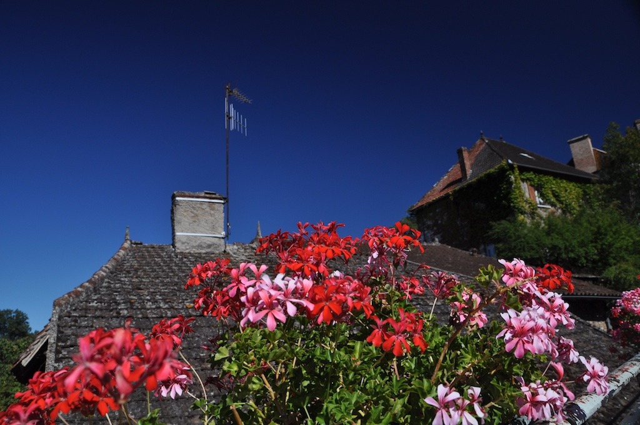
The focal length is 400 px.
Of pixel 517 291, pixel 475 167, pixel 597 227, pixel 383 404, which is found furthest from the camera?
pixel 475 167

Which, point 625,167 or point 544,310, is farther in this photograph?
point 625,167

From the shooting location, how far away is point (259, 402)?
1.67 m

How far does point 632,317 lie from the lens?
8.16 metres

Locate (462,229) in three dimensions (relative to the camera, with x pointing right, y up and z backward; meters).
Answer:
(9.06, -1.09, -25.69)

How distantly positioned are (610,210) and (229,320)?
2631 cm

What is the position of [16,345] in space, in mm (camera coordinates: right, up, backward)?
(-23965, -10489, -31969)

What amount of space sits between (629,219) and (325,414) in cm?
3470

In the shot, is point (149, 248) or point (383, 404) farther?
point (149, 248)

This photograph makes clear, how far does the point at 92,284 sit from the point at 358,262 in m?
5.46

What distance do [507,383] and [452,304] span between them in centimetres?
47

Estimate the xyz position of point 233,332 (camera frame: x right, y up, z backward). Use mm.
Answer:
(-409, -566, -1914)

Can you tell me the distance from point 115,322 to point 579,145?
37.6 metres

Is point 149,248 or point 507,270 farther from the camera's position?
point 149,248

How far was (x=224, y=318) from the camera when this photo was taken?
1781mm

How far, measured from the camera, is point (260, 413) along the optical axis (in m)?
1.54

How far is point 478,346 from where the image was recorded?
1.74 m

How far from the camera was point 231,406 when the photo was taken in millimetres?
1444

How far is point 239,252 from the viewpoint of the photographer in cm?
927

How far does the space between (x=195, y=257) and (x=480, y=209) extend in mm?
20426

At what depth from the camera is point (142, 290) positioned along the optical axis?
672 cm

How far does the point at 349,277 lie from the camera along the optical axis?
1751mm

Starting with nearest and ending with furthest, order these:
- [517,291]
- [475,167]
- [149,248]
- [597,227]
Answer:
[517,291] < [149,248] < [597,227] < [475,167]
